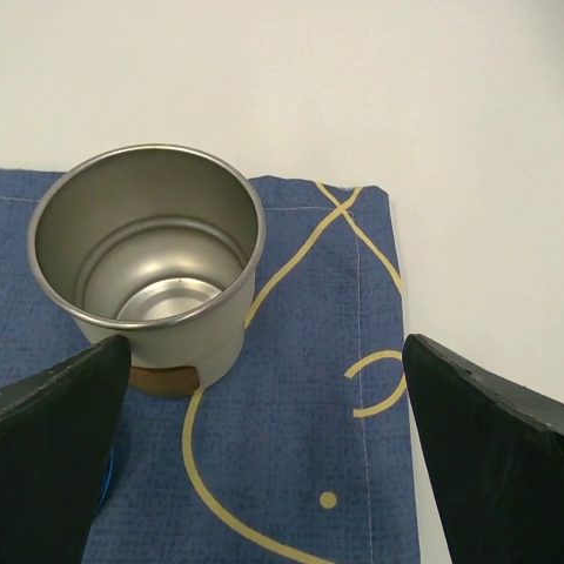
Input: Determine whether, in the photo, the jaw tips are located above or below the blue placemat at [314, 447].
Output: The jaw tips appear above the blue placemat at [314, 447] in the photo.
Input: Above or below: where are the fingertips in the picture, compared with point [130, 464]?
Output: The fingertips appear above point [130, 464] in the picture.
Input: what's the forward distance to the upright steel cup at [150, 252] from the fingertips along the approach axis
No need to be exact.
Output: I'd say 56 mm.
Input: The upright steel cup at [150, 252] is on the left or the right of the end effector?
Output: I'm going with left.
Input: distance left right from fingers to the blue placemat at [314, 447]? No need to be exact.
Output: Just about 19 mm right.
